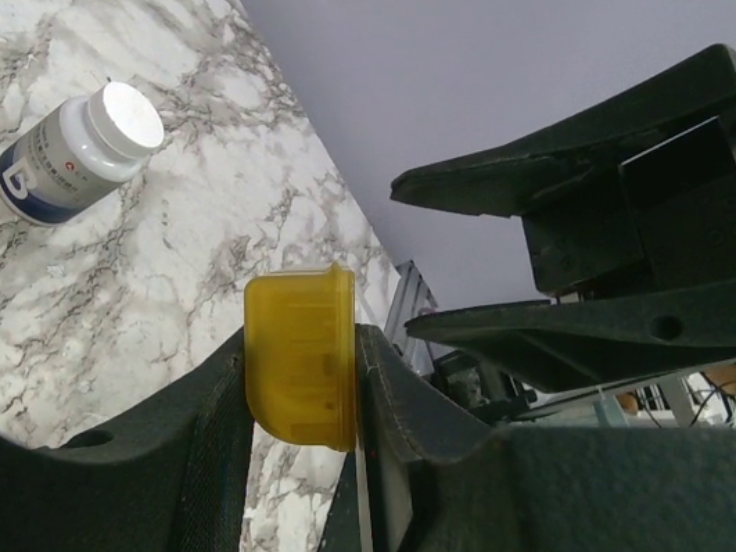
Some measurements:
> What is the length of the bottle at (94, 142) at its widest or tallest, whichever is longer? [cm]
9.6cm.
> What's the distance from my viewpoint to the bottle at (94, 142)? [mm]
271mm.
